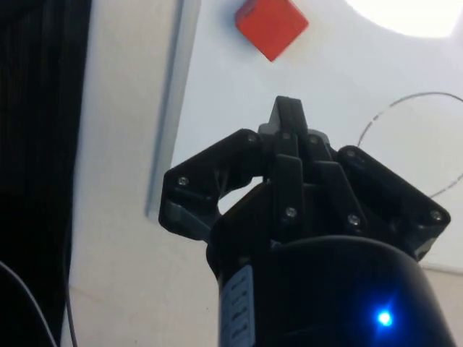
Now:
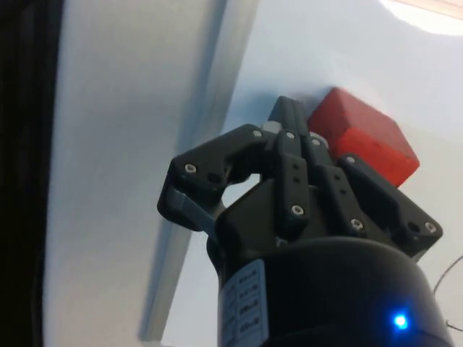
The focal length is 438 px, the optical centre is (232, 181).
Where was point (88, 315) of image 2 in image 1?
[108, 189]
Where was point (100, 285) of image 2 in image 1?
[118, 160]
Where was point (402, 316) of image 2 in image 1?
on the gripper
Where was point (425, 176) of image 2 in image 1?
[334, 58]
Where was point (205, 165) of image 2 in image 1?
moved
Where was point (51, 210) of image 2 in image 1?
[86, 91]
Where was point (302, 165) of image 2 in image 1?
moved
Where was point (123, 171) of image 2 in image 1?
[135, 58]
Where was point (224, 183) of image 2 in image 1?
moved
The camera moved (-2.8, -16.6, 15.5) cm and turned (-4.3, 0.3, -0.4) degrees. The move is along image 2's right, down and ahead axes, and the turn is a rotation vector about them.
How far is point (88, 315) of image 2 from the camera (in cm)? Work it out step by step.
In image 1: (108, 189)
Lens distortion: small
With the camera's turn undone = (108, 189) rotated by (4.3, -0.3, 0.4) degrees = (105, 155)
Parallax in y = 155 - 315 = -160 px
Pixels from centre = 155 - 181 = -26 px
Depth = (focal length × move down - pixels from centre × move ahead) / parallax = (438 × (-16.6) - (-26) × 15.5) / (-160) = (-7270.8 - (-403)) / (-160) = -6867.8 / (-160) = 42.9 cm
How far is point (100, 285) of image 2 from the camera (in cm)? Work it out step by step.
In image 1: (118, 160)
Lens distortion: small
With the camera's turn undone = (118, 160) rotated by (4.3, -0.3, 0.4) degrees = (115, 126)
Parallax in y = 126 - 285 = -159 px
Pixels from centre = 126 - 181 = -55 px
Depth = (focal length × move down - pixels from centre × move ahead) / parallax = (438 × (-16.6) - (-55) × 15.5) / (-159) = (-7270.8 - (-852.5)) / (-159) = -6418.3 / (-159) = 40.4 cm
